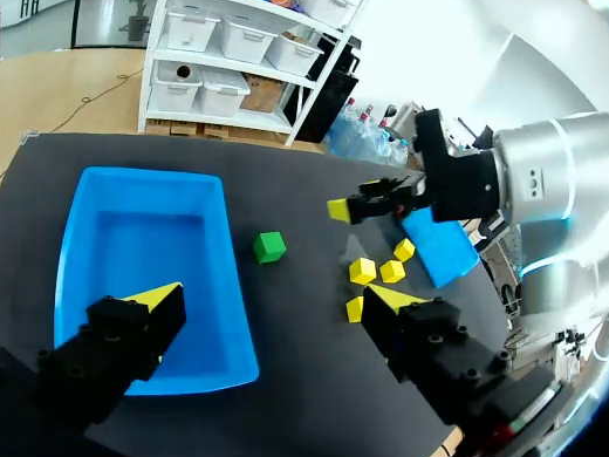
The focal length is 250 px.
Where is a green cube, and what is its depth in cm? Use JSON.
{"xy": [269, 247], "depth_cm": 31.2}
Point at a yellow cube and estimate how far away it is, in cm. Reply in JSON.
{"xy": [363, 267], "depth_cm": 34.5}
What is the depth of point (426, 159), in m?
0.200
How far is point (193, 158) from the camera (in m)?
0.403
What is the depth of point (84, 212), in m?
0.214
